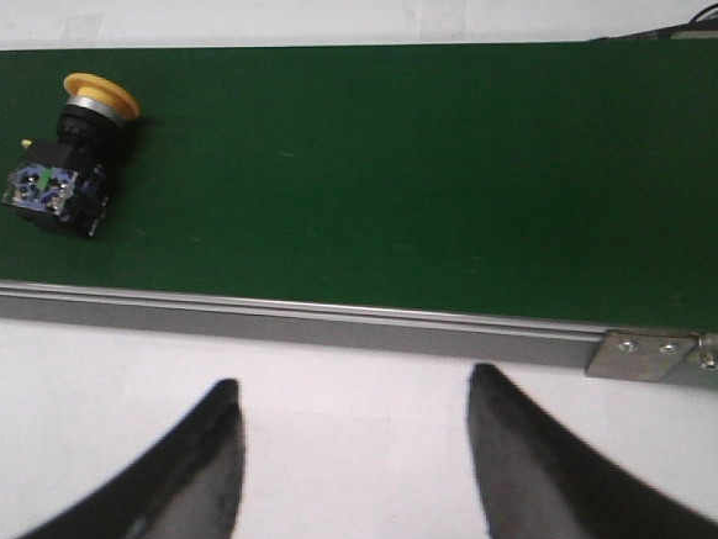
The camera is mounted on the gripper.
Pixel [41, 320] is at a depth of 38 centimeters.
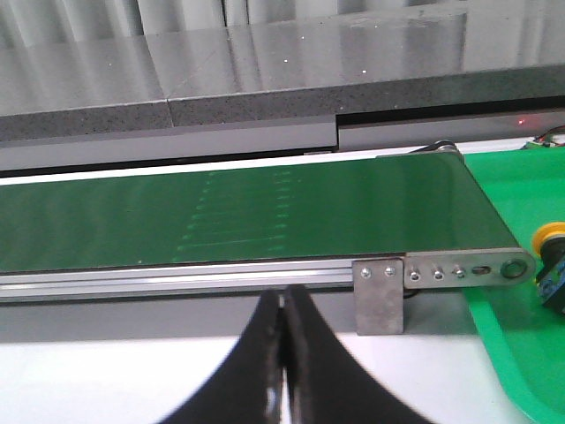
Pixel [278, 103] is at a depth of 57 centimeters.
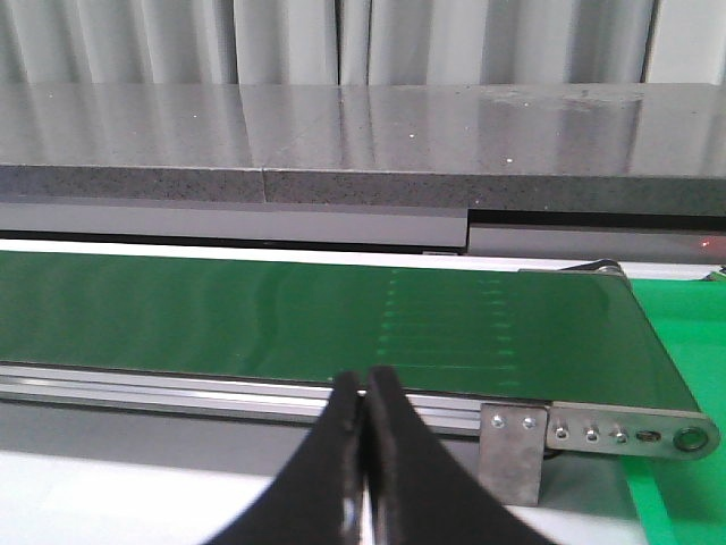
Pixel [296, 64] is at a depth of 121 centimeters.
